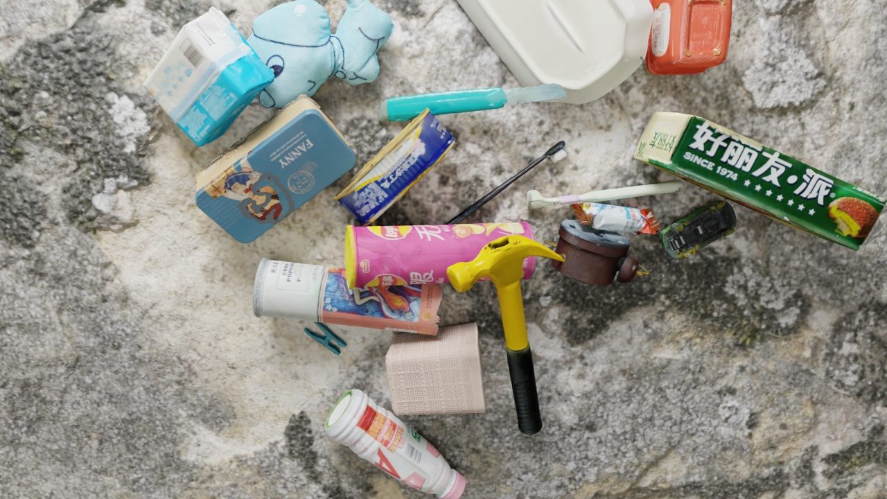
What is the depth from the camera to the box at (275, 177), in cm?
70.8
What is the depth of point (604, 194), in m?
0.749
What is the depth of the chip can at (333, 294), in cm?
75.6
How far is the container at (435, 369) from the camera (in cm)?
77.5
